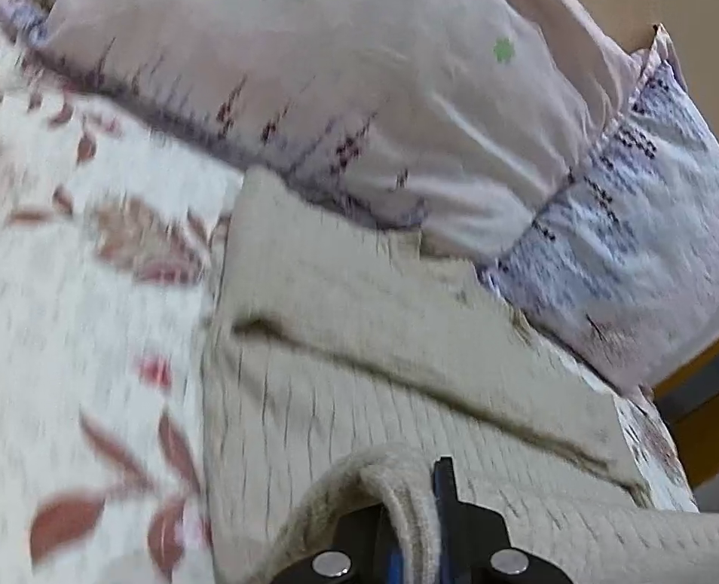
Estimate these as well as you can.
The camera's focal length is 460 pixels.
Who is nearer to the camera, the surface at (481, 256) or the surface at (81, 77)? surface at (81, 77)
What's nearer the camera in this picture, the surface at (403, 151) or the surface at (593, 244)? surface at (403, 151)
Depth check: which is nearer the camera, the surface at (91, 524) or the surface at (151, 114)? surface at (91, 524)
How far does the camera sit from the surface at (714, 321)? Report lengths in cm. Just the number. 78.7
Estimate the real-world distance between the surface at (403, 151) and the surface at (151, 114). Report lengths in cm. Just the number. 21.6
